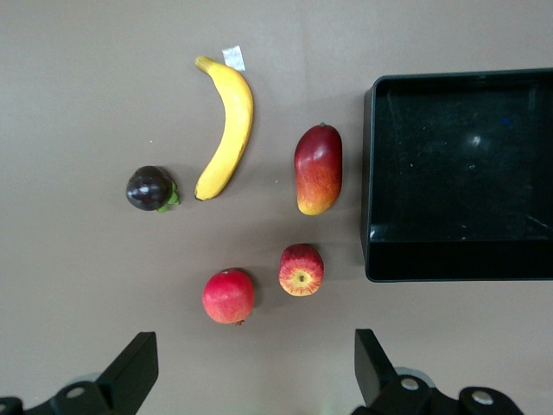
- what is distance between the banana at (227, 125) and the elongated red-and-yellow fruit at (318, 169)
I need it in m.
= 0.129
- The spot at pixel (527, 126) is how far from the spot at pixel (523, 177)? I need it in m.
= 0.070
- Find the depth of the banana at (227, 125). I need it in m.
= 0.430
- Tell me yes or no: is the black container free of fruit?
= yes
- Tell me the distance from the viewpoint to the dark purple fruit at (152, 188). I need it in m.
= 0.448
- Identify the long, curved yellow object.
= a banana
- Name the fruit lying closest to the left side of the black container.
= the mango
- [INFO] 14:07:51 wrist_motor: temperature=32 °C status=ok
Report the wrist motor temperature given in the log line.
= 32 °C
